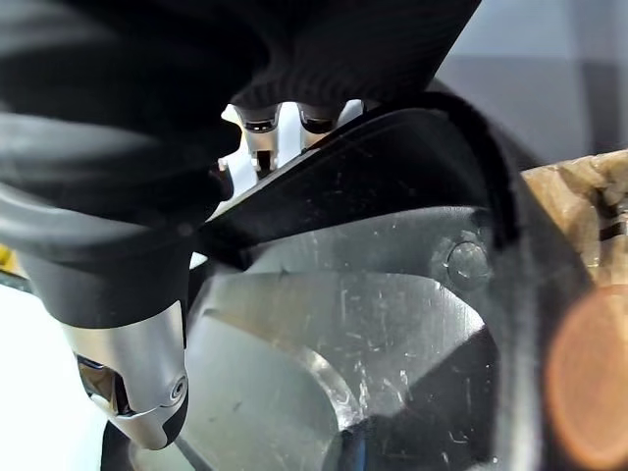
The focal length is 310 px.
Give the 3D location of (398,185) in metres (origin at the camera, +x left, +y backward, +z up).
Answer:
(-0.038, -0.118, 0.025)

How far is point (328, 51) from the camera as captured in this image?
0.068 metres

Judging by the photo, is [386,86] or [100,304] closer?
[100,304]

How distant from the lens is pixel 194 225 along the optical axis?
0.064 m

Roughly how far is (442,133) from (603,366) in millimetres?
67

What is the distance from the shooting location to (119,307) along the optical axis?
65mm

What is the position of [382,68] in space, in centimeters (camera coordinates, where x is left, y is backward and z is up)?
(-2.0, -7.6, 4.4)

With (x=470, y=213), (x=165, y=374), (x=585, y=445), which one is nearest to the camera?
(x=585, y=445)

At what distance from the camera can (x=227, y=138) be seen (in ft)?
0.200

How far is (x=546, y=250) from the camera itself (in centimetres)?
6.3

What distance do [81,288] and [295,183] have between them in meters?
0.097

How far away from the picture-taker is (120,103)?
45mm

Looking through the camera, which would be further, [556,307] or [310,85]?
[310,85]

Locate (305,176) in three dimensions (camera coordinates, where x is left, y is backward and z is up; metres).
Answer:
(-0.003, -0.132, 0.032)

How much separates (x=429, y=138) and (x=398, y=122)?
0.40 inches

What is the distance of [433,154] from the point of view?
0.098 meters

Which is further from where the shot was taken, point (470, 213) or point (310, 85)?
point (470, 213)

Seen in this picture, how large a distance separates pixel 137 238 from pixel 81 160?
1.5 centimetres

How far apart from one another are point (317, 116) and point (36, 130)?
0.307ft

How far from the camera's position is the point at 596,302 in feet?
0.229

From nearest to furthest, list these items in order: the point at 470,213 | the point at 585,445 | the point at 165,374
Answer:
the point at 585,445 → the point at 165,374 → the point at 470,213

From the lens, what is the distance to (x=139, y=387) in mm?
79

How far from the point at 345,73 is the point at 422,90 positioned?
27mm
